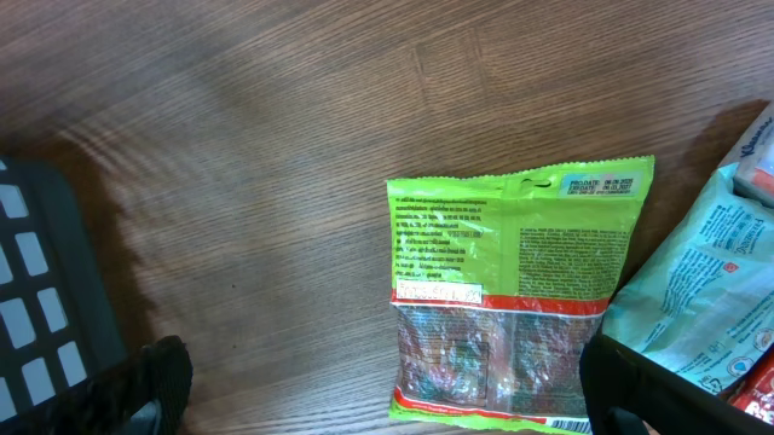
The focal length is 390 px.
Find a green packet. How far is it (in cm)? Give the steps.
Location: (512, 241)
Edges: (392, 296), (611, 294)
Apparent size = sqrt((611 - 392)^2 + (296 - 294)^2) = 219 px
Real size ≈ 12.3 cm
Distance from the camera = focal length * real size / apparent size = 390 * 12.3 / 219 = 21.9 cm
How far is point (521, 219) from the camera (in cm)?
21.7
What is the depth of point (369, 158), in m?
0.252
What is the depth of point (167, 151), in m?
0.269
